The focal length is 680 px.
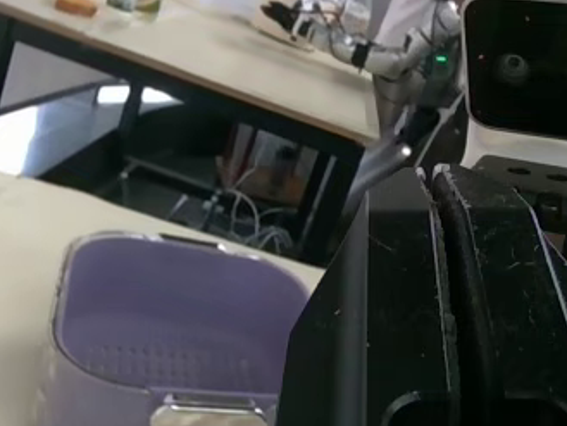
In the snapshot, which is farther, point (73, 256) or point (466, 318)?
point (73, 256)

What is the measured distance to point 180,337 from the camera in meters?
0.46

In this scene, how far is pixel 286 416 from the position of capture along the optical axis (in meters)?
0.06

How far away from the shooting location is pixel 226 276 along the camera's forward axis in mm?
477

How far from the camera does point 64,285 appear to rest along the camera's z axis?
38.7 centimetres

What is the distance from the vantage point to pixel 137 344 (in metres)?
0.45

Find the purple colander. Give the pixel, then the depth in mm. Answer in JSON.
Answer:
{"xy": [168, 352], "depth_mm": 448}

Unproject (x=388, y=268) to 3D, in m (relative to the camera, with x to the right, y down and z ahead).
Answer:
(0.010, 0.005, 0.067)

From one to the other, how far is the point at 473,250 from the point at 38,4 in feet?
4.31

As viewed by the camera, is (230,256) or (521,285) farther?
(230,256)

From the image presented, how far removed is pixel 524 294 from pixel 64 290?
347 millimetres

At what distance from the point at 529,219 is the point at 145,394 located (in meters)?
0.29

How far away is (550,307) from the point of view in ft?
0.21

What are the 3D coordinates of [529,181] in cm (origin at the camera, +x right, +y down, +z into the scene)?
(6.4, -0.8, 17.1)

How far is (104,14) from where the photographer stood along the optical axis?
4.479 feet

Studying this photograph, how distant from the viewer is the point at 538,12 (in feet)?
0.47

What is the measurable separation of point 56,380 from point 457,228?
0.30 metres
